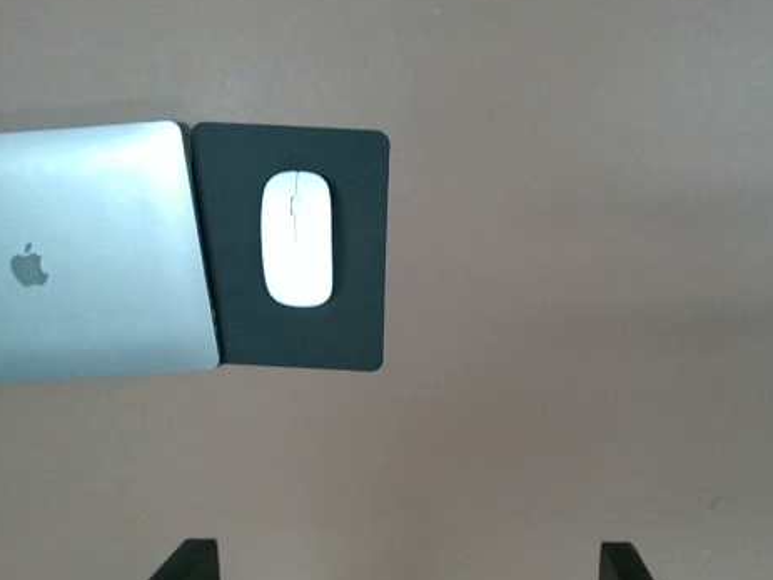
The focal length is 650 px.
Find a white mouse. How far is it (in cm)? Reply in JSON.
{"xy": [296, 236], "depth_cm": 54.2}
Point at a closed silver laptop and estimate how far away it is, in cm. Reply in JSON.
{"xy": [52, 274], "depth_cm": 55.5}
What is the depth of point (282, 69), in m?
0.52
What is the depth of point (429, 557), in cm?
63.5
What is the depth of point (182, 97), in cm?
52.7
